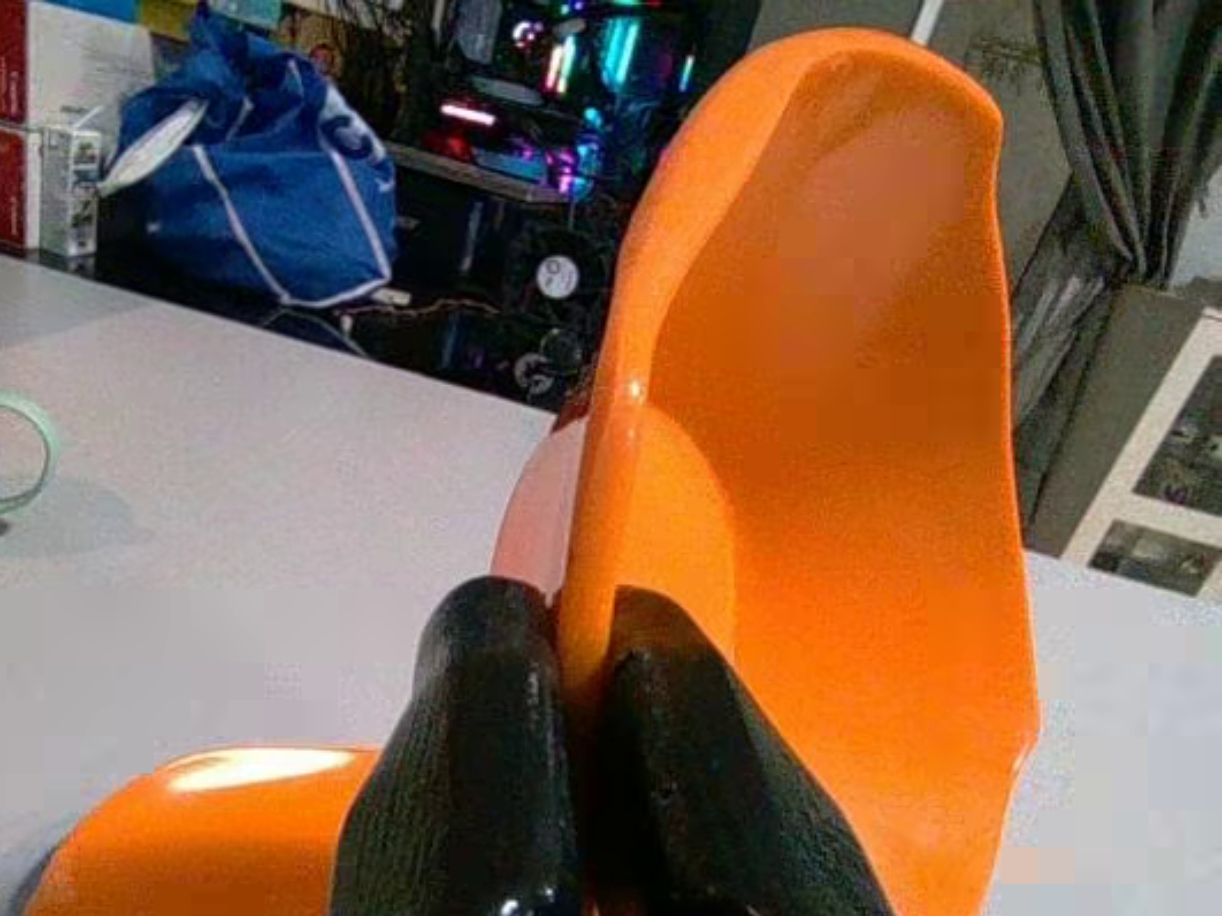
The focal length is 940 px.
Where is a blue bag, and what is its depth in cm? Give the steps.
Position in the image: (272, 196)
Opposite edges: (145, 91), (390, 275)
Size in pixels = √((390 - 145)² + (275 - 91)²) = 306 px
Physical size ≈ 26.8 cm
Distance from the camera = focal length × physical size / size in pixels = 940 × 26.8 / 306 = 82.3 cm
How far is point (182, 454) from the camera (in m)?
0.515
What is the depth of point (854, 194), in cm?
15.1
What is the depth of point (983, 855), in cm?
20.0
